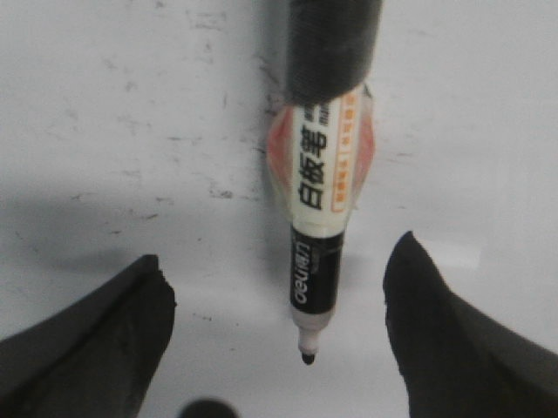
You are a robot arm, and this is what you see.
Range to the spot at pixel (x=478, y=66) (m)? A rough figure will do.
around 0.11 m
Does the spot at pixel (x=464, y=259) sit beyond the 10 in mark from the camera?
no
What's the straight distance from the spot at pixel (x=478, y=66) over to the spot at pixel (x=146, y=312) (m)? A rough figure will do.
around 0.10 m
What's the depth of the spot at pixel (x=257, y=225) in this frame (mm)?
around 144 mm
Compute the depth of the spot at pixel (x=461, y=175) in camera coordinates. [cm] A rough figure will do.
around 13 cm
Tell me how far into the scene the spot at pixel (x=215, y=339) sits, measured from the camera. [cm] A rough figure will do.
around 17 cm
